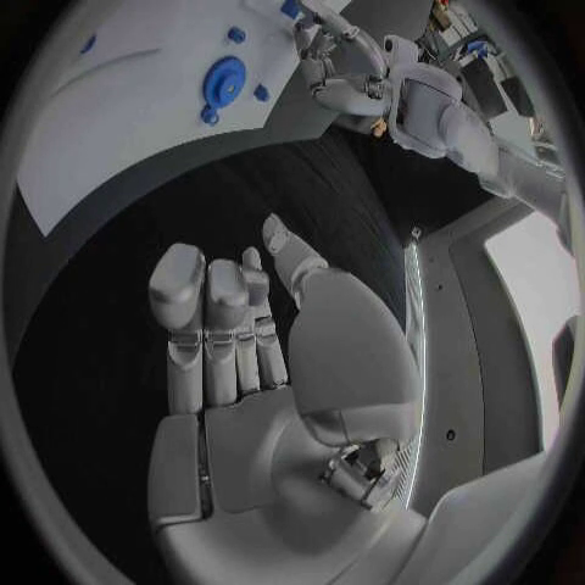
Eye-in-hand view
- What is the depth value of the point at <289, 152>?
A) 203 centimeters
B) 111 centimeters
- B) 111 centimeters
- Tell me the distance from the viewpoint to the point at <239, 115>.
A) 8 centimeters
B) 35 centimeters
C) 21 centimeters
D) 13 centimeters
- C) 21 centimeters
- Distance of the point at <261, 166> relative to the point at <324, 202>?
A) 54 centimeters
B) 106 centimeters
- A) 54 centimeters
- Could you figure out which of the point at <216, 150> and the point at <432, 232> is farther away?
A) the point at <216, 150>
B) the point at <432, 232>
- B) the point at <432, 232>
- How far from the camera would you say the point at <324, 202> is?
A) 209 centimeters
B) 119 centimeters
C) 39 centimeters
D) 68 centimeters
- B) 119 centimeters
- What's the distance to the point at <261, 166> from the camera position?
A) 90 centimeters
B) 58 centimeters
- A) 90 centimeters
